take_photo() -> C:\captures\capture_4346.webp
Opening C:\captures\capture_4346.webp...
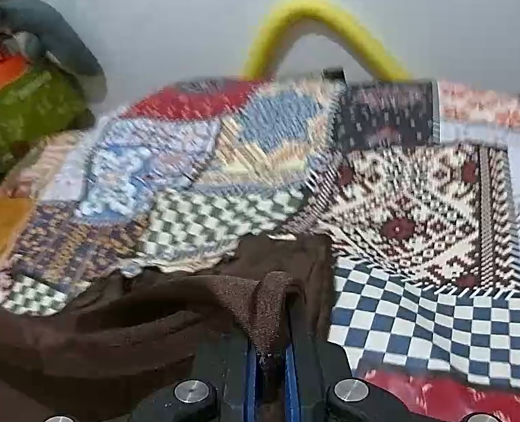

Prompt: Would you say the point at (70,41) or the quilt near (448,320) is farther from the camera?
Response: the point at (70,41)

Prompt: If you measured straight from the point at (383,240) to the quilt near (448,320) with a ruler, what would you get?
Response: 5.0 inches

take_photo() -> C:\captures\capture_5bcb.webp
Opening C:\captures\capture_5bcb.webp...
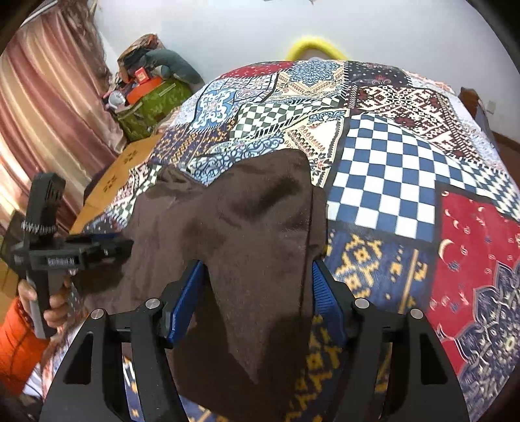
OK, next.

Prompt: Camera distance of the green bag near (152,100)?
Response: 43.4 inches

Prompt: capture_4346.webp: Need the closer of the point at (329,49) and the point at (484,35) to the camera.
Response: the point at (484,35)

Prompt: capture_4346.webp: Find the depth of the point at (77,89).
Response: 65.0 inches

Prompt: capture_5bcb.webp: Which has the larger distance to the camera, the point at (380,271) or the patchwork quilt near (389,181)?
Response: the patchwork quilt near (389,181)

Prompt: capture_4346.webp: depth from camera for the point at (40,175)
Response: 36.3 inches

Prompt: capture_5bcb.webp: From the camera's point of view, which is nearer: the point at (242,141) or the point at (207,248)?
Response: the point at (207,248)

